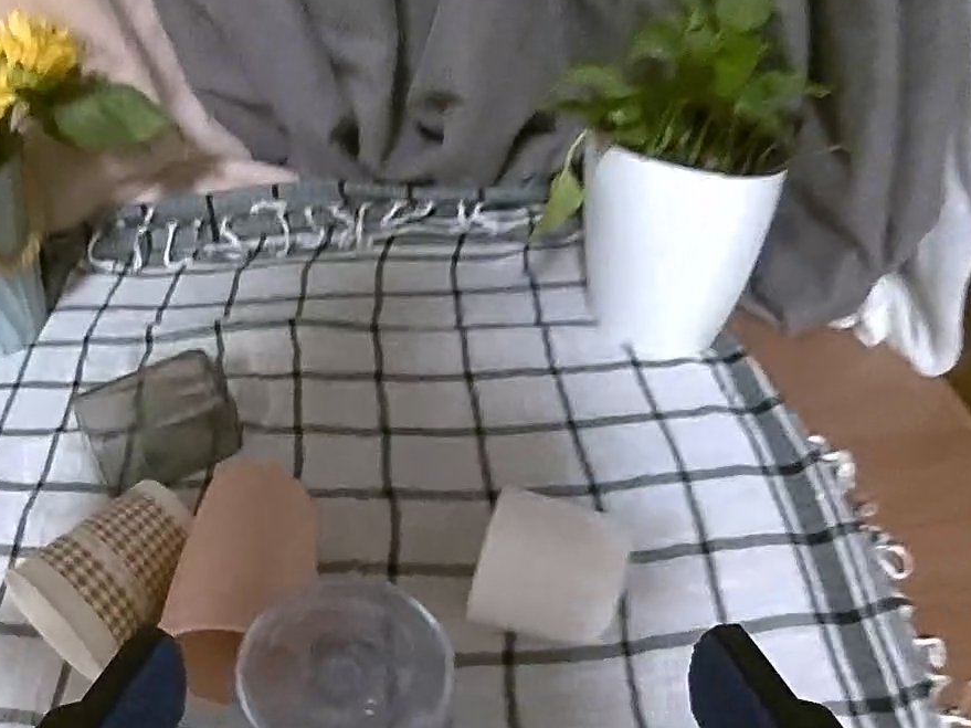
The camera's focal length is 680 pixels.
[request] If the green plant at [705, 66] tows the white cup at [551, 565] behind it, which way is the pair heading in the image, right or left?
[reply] Right.
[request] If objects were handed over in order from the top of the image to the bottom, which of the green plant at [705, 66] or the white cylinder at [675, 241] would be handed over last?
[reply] The white cylinder.
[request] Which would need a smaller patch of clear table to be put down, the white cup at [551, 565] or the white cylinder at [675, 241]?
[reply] The white cup.
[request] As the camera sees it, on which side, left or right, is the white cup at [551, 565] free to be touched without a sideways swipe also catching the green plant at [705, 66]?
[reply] Left.
